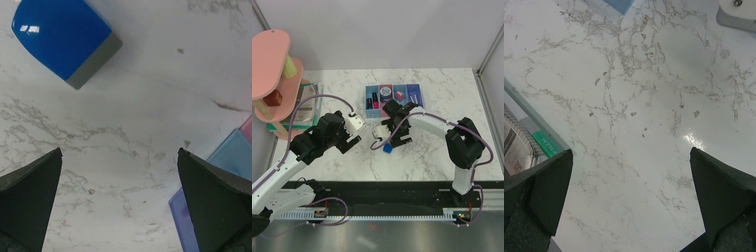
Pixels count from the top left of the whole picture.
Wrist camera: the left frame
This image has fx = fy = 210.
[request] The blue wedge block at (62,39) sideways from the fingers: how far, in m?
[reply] left: 0.030
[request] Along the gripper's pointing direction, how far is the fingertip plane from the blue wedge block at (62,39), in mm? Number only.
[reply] 28
